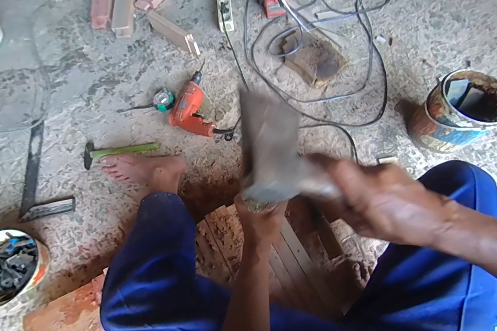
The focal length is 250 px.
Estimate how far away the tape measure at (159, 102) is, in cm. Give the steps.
Edges: (119, 113), (167, 89)
Actual size parallel to the image plane ≈ 18.4 cm
Size in the image = √((167 - 119)² + (113 - 89)²) = 54 px
Depth = focal length × actual size / size in the image = 250 × 18.4 / 54 = 85.2 cm
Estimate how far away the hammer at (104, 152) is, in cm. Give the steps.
Edges: (83, 164), (159, 142)
Actual size parallel to the image plane ≈ 25.3 cm
Size in the image = √((159 - 83)² + (164 - 142)²) = 79 px
Depth = focal length × actual size / size in the image = 250 × 25.3 / 79 = 80.1 cm
